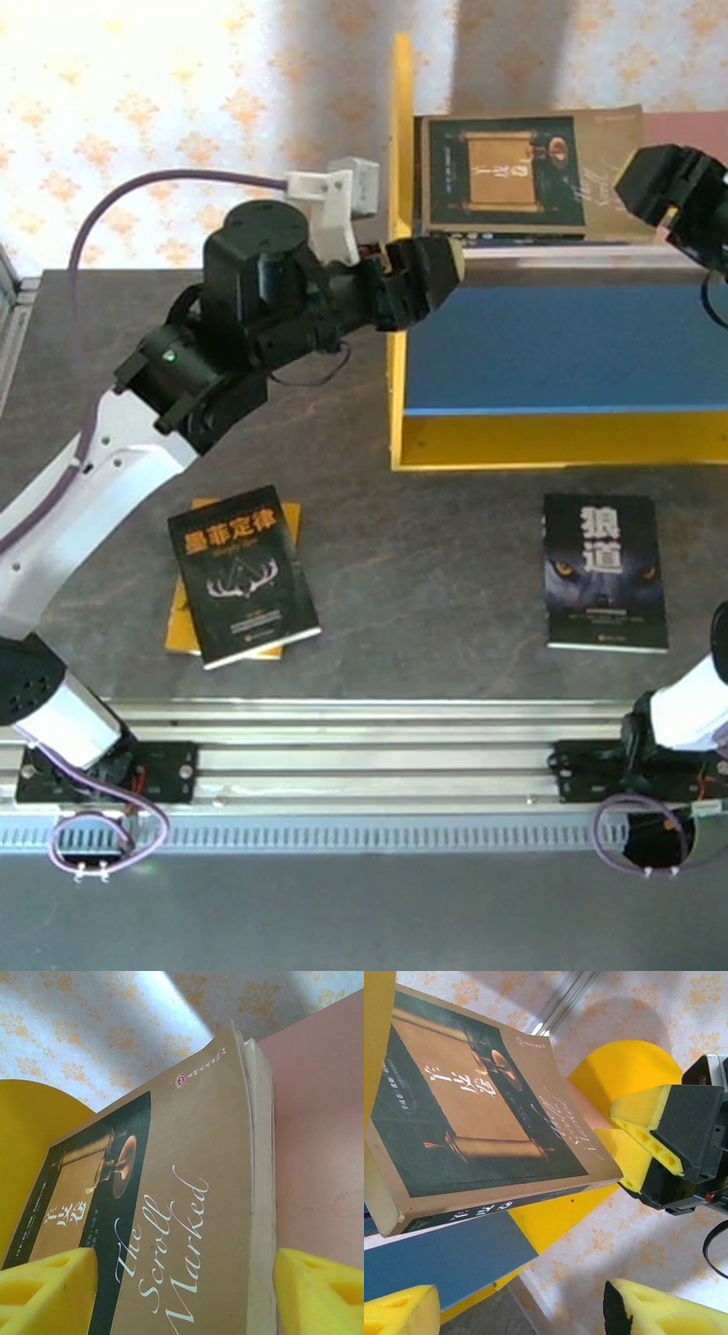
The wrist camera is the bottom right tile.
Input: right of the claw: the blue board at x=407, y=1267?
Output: no
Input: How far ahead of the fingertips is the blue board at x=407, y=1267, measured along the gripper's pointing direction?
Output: 27.2 cm
